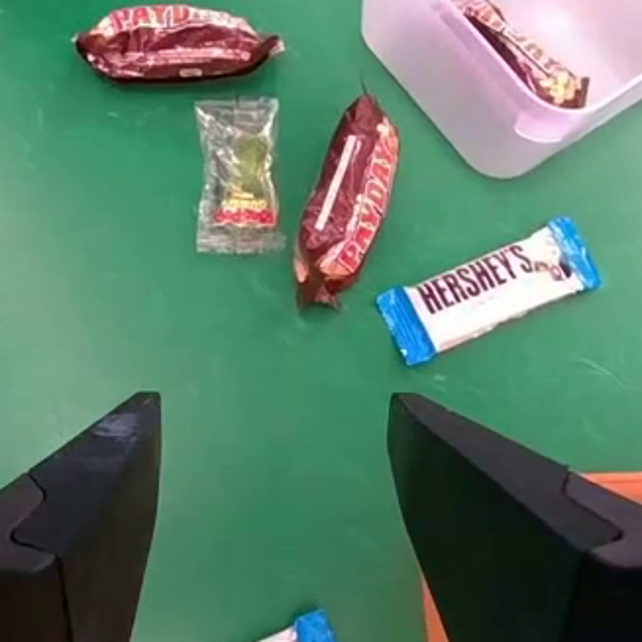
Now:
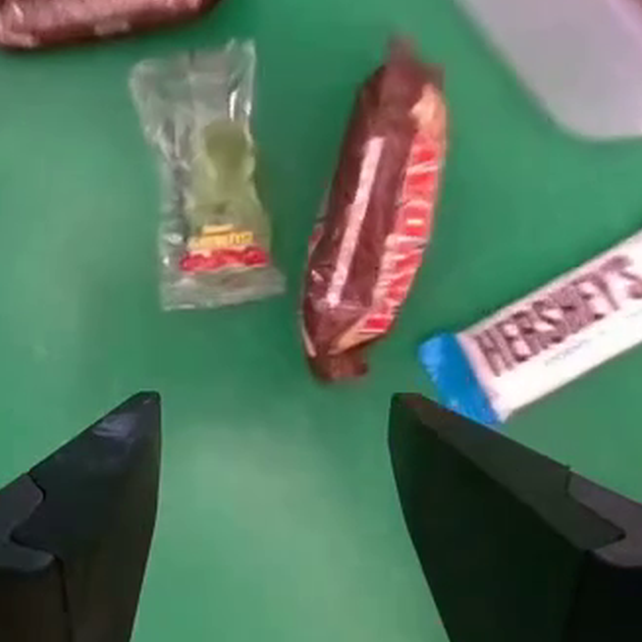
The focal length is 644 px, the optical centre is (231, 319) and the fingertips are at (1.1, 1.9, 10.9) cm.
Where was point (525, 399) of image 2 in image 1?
[453, 335]
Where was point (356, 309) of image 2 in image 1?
[335, 235]
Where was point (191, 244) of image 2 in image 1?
[223, 203]
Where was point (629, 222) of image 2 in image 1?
[519, 230]
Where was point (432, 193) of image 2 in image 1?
[387, 183]
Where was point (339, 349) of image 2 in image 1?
[321, 271]
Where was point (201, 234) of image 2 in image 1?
[231, 197]
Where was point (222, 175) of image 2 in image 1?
[250, 166]
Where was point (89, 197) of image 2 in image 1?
[156, 175]
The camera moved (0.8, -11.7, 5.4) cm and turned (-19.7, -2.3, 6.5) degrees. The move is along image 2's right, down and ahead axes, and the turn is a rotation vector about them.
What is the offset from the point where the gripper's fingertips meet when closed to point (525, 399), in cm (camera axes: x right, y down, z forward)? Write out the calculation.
Same point in image 1: (453, 335)
Lens distortion: small
Corrected for the turn = (453, 335) rotated by (19.7, 2.3, -6.5) degrees = (484, 76)
Parallax in y = 76 - 399 = -323 px
Pixels from centre = 76 - 319 = -243 px
Depth = (focal length × move down - pixels from centre × move ahead) / parallax = (644 × (-11.7) - (-243) × 5.4) / (-323) = (-7534.8 - (-1312.2)) / (-323) = -6222.6 / (-323) = 19.3 cm
Right of the camera = (x - centre x) × depth / focal length = (525 - 231) × 19.3 / 644 = 8.8 cm
Down from the camera = (y - centre y) × depth / focal length = (399 - 319) × 19.3 / 644 = 2.4 cm
From the fingertips = (right, down, depth) - fingertips = (8.8, 2.4, 19.3) - (1.1, 1.9, 10.9) = (7.7, 0.5, 8.4) cm
Between the fingers? no
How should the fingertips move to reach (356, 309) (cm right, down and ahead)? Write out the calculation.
Same point in image 1: (335, 235)
Lens distortion: small
Corrected for the turn = (335, 235) rotated by (19.7, 2.3, -6.5) degrees = (351, -27)
Parallax in y = -27 - 309 = -336 px
Pixels from centre = -27 - 319 = -346 px
Depth = (focal length × move down - pixels from centre × move ahead) / parallax = (644 × (-11.7) - (-346) × 5.4) / (-336) = (-7534.8 - (-1868.4)) / (-336) = -5666.4 / (-336) = 16.9 cm
Right of the camera = (x - centre x) × depth / focal length = (356 - 231) × 16.9 / 644 = 3.3 cm
Down from the camera = (y - centre y) × depth / focal length = (309 - 319) × 16.9 / 644 = -0.3 cm
From the fingertips = (right, down, depth) - fingertips = (3.3, -0.3, 16.9) - (1.1, 1.9, 10.9) = (2.2, -2.2, 6.0) cm
Between the fingers? no
